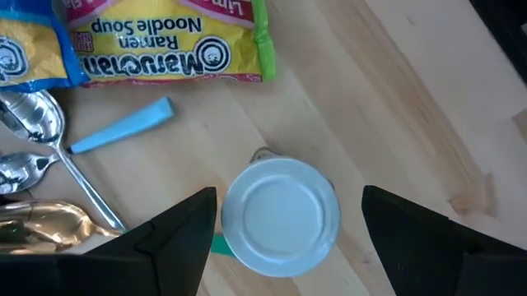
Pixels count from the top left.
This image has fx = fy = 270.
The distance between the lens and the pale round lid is 9.7 cm.
